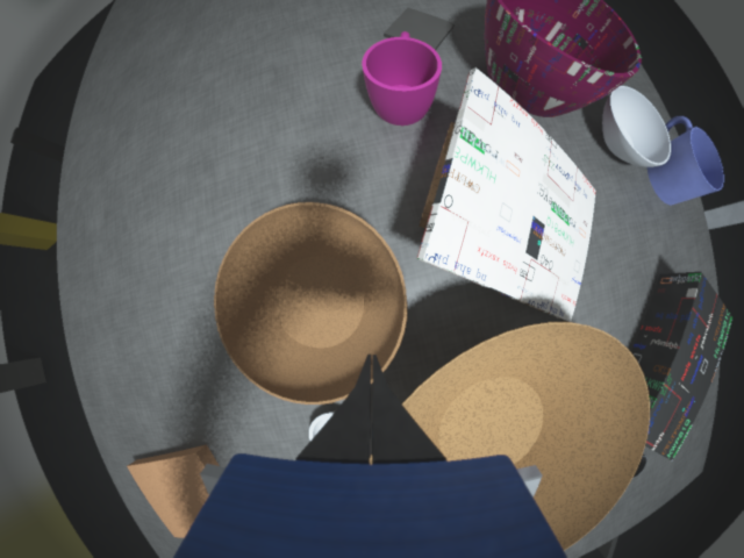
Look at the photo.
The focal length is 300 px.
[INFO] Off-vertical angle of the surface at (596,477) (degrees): 31
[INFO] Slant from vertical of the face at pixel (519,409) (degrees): 90
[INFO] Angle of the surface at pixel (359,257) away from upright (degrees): 48
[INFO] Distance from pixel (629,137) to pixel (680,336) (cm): 26.5
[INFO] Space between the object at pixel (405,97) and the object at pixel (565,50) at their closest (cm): 6.3
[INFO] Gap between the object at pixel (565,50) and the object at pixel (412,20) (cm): 5.8
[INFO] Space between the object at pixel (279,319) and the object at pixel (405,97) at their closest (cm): 11.4
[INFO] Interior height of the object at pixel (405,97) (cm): 7.1
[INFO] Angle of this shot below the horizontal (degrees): 85
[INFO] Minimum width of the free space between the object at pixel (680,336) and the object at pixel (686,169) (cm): 10.4
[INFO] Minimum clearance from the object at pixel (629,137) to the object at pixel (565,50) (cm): 1.2
